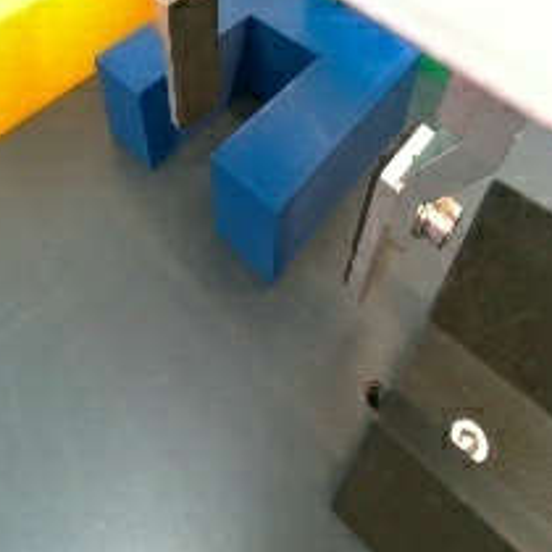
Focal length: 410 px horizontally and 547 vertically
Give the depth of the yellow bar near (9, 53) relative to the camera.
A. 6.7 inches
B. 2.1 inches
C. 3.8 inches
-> A.
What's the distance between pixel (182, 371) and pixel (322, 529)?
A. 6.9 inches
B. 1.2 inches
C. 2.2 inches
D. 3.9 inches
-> C.
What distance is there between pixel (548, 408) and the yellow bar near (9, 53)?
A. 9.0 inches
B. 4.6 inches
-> A.
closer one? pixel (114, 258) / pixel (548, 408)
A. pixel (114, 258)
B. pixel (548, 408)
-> B.
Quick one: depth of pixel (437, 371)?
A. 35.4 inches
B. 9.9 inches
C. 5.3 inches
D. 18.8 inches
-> C.
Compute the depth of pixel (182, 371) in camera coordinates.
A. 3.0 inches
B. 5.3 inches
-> B.
